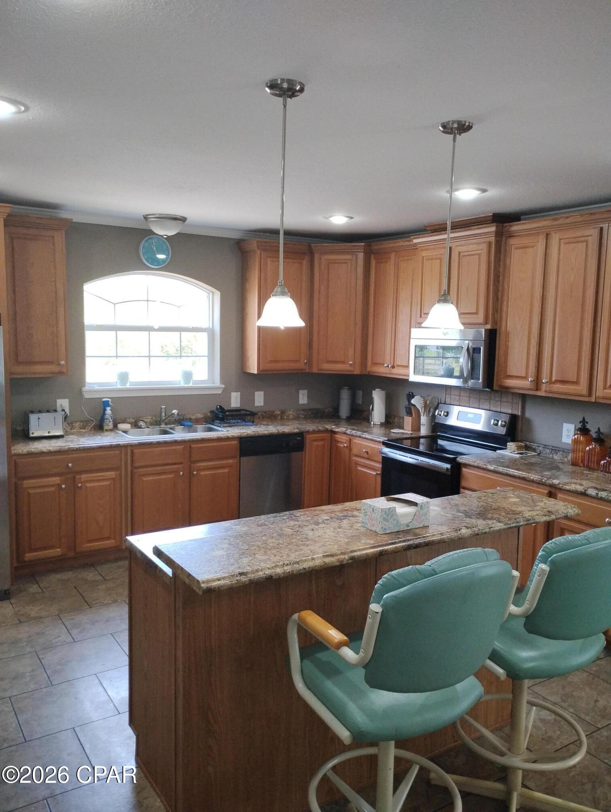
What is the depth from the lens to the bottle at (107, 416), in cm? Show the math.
Edge pixels: (106, 398), (106, 431)
Real size across the line of sight ≈ 26.1 cm
Size in the image = 431 − 398 = 33 px
Focal length ≈ 660 px
Distance = focal length × real size / size in the image = 660 × 26.1 / 33 = 522.0 cm
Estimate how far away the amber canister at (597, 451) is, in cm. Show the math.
Edge pixels: (602, 434), (584, 467)
Real size across the line of sight ≈ 23.4 cm
Size in the image = √((602 − 584)² + (467 − 434)²) = 38 px
Distance = focal length × real size / size in the image = 660 × 23.4 / 38 = 406.4 cm
